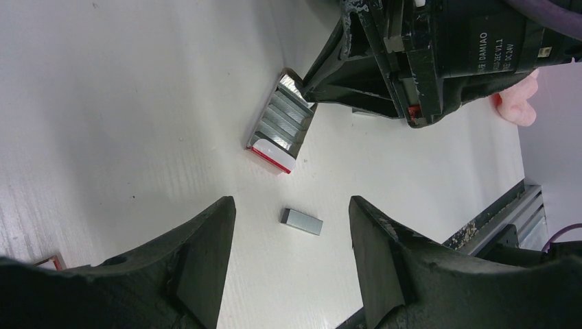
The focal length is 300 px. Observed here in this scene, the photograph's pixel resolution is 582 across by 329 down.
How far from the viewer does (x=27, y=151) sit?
0.473 feet

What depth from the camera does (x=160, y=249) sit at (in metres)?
0.08

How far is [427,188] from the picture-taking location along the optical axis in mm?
365

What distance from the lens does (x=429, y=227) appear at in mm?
363

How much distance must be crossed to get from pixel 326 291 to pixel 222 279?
0.16m

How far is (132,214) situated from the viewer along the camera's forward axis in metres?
0.17

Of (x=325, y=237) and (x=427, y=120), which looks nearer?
(x=427, y=120)

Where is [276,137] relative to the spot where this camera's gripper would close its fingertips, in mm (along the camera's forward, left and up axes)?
(78, 13, 40)

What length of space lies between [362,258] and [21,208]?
162 millimetres

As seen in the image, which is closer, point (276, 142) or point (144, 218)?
point (144, 218)

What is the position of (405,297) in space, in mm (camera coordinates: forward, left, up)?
(76, -28, -34)

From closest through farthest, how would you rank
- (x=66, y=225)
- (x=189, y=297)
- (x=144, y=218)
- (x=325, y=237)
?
1. (x=189, y=297)
2. (x=66, y=225)
3. (x=144, y=218)
4. (x=325, y=237)

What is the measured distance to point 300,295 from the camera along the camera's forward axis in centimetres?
23.9

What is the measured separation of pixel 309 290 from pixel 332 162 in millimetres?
112

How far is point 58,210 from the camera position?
5.92 inches

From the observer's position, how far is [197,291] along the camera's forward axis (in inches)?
3.53

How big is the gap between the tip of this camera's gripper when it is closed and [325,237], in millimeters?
122

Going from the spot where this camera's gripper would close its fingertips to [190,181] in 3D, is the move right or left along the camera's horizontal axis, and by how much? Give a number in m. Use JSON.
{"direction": "left", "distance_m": 0.066}

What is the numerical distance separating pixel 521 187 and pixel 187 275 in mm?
711

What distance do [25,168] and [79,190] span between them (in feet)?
0.08

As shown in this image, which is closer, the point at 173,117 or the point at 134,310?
the point at 134,310

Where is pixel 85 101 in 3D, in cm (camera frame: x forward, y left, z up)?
(16.0, 11.5, 3.5)

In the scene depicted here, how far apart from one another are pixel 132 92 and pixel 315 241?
17.5 centimetres

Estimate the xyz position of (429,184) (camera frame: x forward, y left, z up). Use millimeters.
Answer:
(368, -166, -24)

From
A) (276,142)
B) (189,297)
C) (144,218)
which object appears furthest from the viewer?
(276,142)

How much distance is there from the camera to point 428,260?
0.236 ft

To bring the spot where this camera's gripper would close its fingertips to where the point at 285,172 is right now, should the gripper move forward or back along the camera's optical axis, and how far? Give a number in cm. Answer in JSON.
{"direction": "forward", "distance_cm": 8.1}
